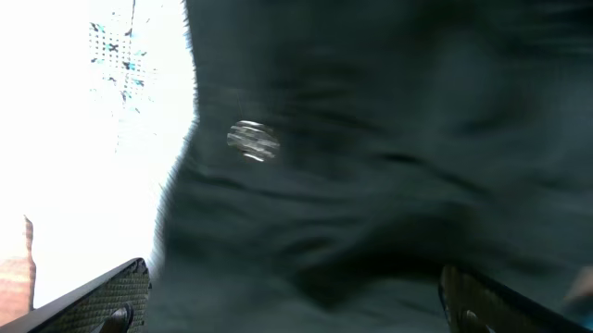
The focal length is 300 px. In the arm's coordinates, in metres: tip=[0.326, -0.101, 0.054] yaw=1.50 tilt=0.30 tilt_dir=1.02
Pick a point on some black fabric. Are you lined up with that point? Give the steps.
Black fabric: pixel (421, 97)
Going straight down, the gripper lands at: (260, 166)
Gap right in the picture ≈ 0.077 m
Gap up in the picture ≈ 0.030 m
Picture right, in the arm's axes = (cos(yaw), sin(yaw)) = (cos(1.50), sin(1.50)) = (0.071, 0.997)
Picture up, in the arm's axes = (-sin(yaw), cos(yaw)) = (-0.997, 0.071)
Move = gap right × picture right + gap up × picture up = 0.077 × (0.071, 0.997) + 0.030 × (-0.997, 0.071) = (-0.024, 0.079) m
Goal = tip + move = (0.326, -0.101) + (-0.024, 0.079) = (0.302, -0.022) m
Length of the move = √((-0.024)² + 0.079²) = 0.083 m
Lined up (within 0.02 m)? 0.083 ≥ 0.02, so no
